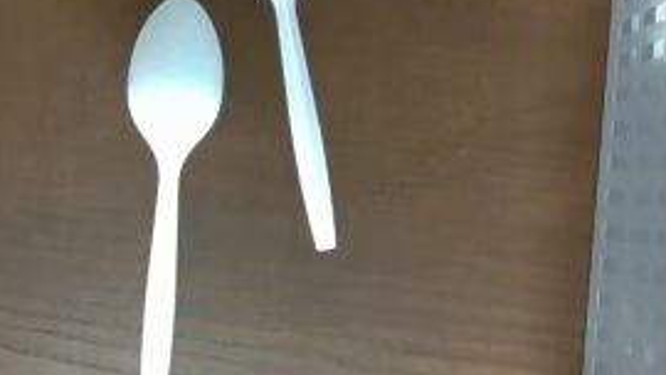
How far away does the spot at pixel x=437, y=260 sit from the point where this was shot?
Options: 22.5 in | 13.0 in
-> 13.0 in
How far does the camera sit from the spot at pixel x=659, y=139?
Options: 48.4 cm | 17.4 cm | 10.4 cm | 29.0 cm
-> 29.0 cm
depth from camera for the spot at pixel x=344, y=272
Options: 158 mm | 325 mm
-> 325 mm
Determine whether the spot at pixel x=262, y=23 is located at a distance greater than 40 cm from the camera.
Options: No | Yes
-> No
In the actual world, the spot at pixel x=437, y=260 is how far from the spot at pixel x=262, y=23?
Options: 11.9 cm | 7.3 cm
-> 11.9 cm
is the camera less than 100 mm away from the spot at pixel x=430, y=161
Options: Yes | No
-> No
